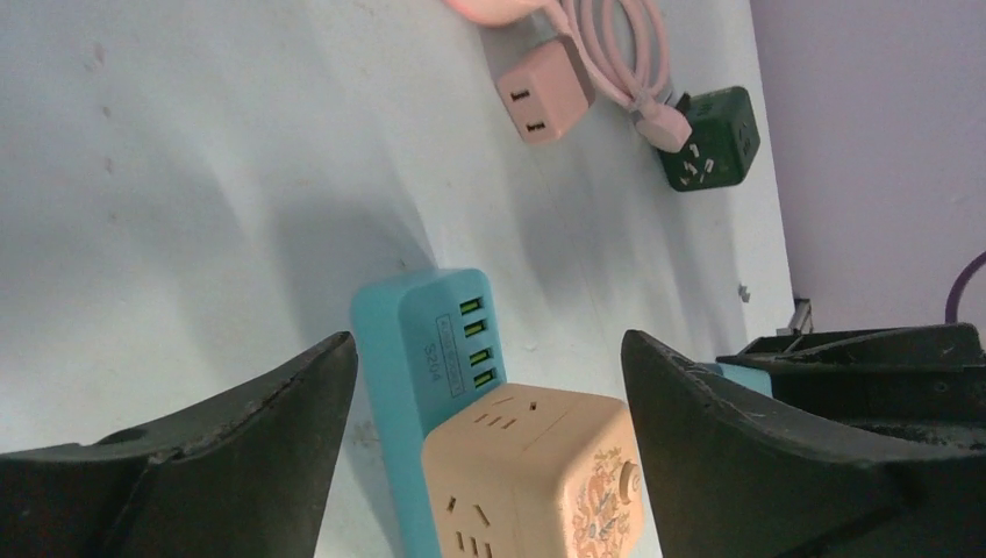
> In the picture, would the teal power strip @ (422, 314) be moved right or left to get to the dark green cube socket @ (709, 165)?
right
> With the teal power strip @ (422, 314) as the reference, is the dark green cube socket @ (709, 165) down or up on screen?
up
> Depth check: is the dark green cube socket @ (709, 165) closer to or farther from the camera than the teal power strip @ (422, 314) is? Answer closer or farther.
farther
